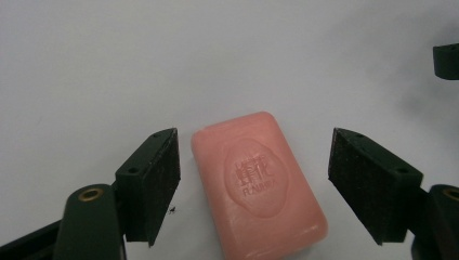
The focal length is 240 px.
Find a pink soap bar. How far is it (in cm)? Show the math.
Pixel: (270, 220)
Opposite edges: (209, 203), (302, 173)
Size in pixels = sqrt((302 - 209)**2 + (203 - 173)**2) = 98 px
True size ~ 5.0 cm
Depth = focal length * true size / size in pixels = 240 * 5.0 / 98 = 12.2 cm
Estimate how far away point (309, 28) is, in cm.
22.0
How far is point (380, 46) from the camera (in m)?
0.211
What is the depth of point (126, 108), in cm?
17.3
